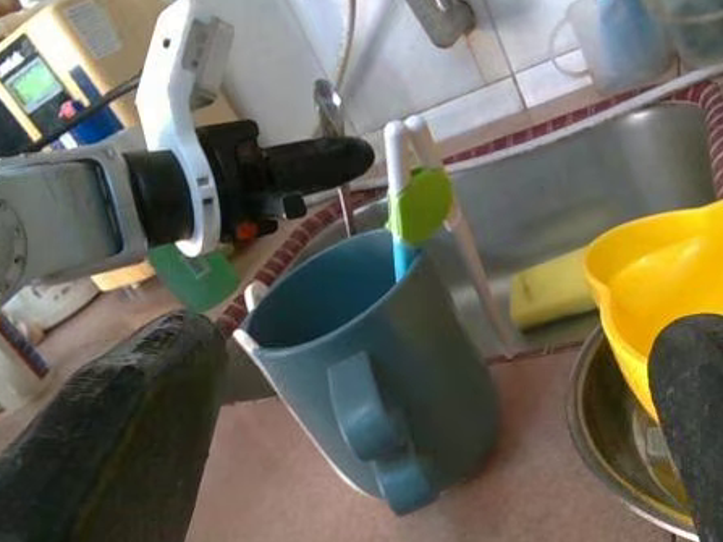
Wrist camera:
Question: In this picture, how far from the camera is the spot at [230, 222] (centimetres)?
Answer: 32.7cm

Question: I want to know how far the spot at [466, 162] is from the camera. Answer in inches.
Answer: 24.6in

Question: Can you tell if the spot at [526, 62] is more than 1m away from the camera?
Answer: Nope

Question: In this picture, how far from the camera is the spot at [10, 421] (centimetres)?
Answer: 63.6cm

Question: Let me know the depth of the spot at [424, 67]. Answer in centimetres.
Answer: 68.4cm

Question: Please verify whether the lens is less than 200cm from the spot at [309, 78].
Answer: Yep

